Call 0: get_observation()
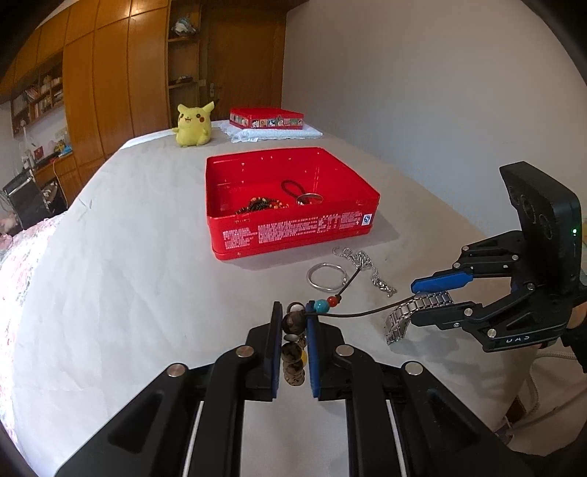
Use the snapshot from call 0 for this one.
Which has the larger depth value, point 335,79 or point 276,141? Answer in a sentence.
Point 335,79, it's more distant.
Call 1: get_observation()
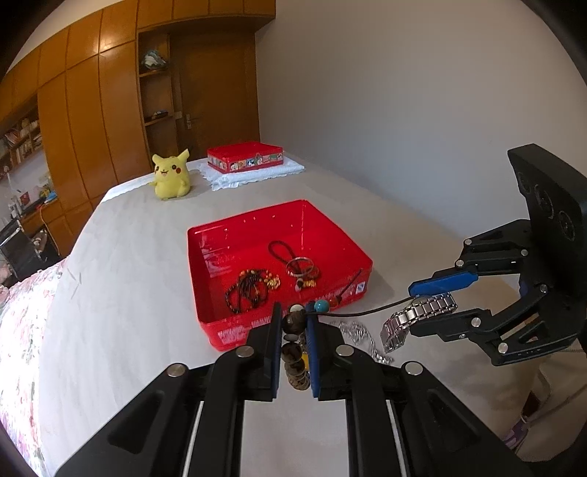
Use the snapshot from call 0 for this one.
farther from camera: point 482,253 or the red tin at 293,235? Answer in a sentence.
I think the red tin at 293,235.
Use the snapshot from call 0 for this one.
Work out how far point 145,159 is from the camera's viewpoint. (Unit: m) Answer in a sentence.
I'd say 0.585 metres.
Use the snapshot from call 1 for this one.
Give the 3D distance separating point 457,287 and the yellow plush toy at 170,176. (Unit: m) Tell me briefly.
approx 0.736 metres
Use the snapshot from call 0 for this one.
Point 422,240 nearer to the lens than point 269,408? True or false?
false
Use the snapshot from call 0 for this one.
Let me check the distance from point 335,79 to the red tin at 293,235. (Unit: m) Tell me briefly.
About 1.766 metres.
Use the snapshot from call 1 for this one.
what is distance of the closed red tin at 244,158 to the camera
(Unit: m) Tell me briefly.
0.744 metres.
